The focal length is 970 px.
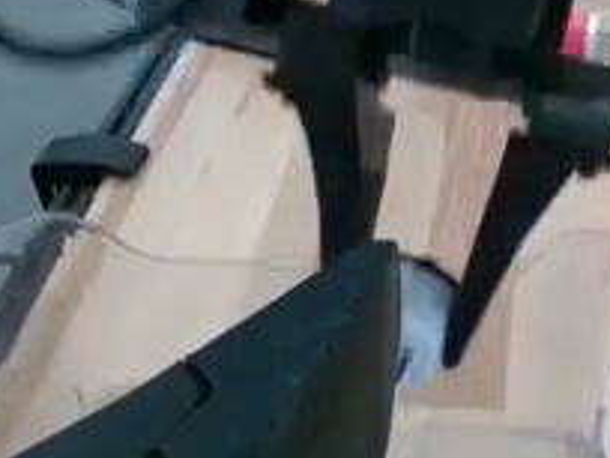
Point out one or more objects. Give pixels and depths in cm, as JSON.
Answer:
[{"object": "bin", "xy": [581, 321], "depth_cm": 45.3}]

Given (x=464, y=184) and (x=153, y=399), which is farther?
(x=464, y=184)

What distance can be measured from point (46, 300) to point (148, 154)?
0.364ft

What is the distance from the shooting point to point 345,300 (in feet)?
0.30

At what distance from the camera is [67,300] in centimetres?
51.3

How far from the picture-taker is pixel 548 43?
256mm

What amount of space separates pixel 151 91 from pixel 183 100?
0.083ft

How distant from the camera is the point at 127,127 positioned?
61.1 centimetres

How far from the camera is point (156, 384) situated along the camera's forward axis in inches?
3.03

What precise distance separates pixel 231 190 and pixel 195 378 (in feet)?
1.58

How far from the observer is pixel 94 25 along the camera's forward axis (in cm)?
236.7

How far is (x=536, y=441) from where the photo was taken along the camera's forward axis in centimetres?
41.1

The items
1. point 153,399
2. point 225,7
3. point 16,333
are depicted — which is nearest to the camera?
point 153,399

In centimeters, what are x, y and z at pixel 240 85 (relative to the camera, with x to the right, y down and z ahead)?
(-3.8, -9.2, 63.1)

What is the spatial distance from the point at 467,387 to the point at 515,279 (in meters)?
0.07

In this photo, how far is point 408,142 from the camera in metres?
0.57

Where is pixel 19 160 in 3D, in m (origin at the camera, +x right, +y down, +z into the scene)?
(-0.535, -0.140, 2.017)

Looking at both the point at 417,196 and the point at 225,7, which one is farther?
the point at 417,196
